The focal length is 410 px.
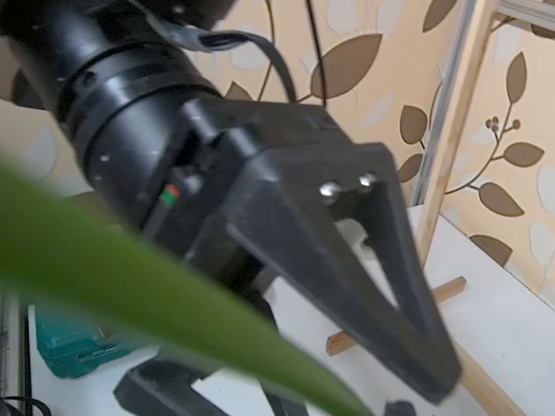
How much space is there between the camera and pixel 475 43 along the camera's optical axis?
388mm

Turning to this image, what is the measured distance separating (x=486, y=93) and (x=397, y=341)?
2.481ft

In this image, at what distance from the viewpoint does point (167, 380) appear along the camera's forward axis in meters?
0.169

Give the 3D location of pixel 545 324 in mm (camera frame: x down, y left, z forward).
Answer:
(178, -436, 591)

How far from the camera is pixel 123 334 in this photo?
0.190 ft

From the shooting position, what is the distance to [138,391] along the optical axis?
0.168 metres

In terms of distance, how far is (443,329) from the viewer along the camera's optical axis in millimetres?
120

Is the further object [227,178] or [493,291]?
[493,291]

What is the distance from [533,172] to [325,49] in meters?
0.412

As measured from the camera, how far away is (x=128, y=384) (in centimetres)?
16.9

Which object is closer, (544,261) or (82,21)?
(82,21)

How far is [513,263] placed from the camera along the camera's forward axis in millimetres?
709

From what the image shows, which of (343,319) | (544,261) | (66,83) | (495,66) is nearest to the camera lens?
(343,319)

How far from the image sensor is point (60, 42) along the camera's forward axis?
16.5cm

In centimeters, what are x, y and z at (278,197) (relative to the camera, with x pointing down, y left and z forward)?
(-0.3, -0.2, 12.0)

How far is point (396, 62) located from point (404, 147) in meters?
0.174

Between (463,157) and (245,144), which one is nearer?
(245,144)

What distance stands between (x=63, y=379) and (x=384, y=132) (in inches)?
23.68

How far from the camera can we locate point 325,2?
0.614 m

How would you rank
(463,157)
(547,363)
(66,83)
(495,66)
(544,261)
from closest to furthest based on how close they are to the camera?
(66,83), (547,363), (544,261), (495,66), (463,157)

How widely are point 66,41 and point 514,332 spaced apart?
2.124 feet

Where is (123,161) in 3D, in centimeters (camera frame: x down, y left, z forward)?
(-1.4, 4.8, 15.0)

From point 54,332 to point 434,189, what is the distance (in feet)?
1.507
